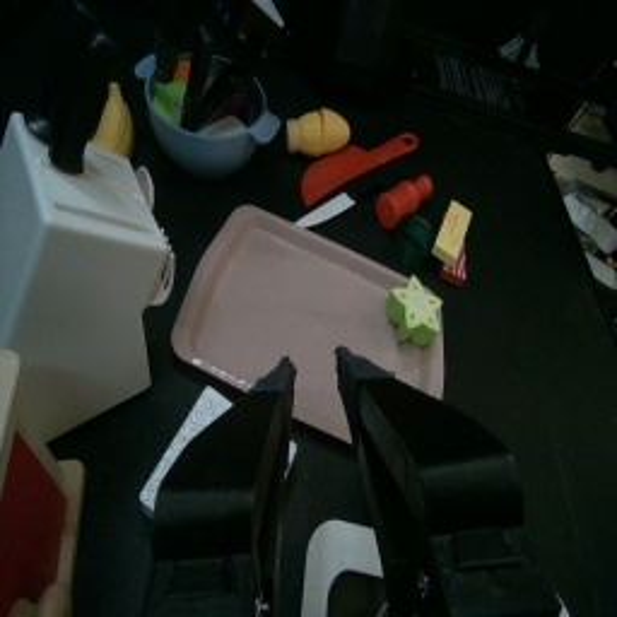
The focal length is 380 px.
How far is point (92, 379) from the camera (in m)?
0.258
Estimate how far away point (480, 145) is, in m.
0.593
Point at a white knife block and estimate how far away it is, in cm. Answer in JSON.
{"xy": [73, 242], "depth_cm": 19.6}
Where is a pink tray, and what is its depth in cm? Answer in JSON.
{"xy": [280, 302], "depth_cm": 36.7}
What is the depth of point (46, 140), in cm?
21.3
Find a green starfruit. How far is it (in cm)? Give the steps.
Pixel: (415, 312)
Edge pixels: (396, 331), (433, 294)
Size in pixels = √((433 - 396)² + (331 - 294)²) = 52 px
Real size ≈ 4.9 cm
Distance = focal length · real size / size in pixels = 380 · 4.9 / 52 = 35.8 cm
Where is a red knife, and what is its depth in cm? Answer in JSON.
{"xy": [357, 165], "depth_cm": 48.9}
